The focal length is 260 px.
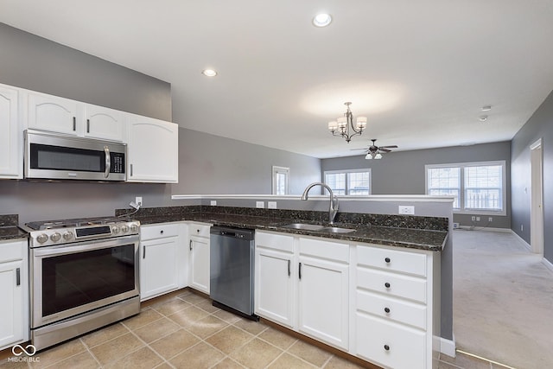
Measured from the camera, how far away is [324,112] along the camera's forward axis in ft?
15.1

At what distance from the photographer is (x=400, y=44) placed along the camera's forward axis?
2.44m

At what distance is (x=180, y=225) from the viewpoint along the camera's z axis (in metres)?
2.93

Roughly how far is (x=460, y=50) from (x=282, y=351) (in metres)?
3.17

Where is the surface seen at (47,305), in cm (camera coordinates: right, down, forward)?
(-173, 92, 196)

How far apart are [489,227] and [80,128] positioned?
9664 millimetres

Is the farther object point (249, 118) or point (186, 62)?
point (249, 118)

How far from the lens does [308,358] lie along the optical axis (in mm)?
1882

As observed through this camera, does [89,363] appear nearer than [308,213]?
Yes

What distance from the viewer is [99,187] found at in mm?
2746

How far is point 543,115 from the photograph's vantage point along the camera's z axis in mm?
4090

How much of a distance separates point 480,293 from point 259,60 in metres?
3.66

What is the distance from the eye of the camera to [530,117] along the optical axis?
490 cm

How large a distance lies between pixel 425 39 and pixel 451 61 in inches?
25.6

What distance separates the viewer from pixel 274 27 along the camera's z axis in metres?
2.18

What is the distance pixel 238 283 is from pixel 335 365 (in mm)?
1041

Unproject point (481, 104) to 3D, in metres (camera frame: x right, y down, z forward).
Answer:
(3.28, -1.27, 4.14)

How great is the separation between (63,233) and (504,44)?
418 centimetres

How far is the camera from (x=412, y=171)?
342 inches

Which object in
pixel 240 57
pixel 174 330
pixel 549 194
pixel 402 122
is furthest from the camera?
pixel 402 122

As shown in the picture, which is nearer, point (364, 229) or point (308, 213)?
point (364, 229)

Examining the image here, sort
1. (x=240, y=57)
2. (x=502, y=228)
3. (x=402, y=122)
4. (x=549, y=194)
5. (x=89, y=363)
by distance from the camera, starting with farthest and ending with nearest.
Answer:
(x=502, y=228) > (x=402, y=122) > (x=549, y=194) > (x=240, y=57) > (x=89, y=363)

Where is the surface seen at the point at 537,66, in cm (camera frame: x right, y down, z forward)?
(293, -132, 291)
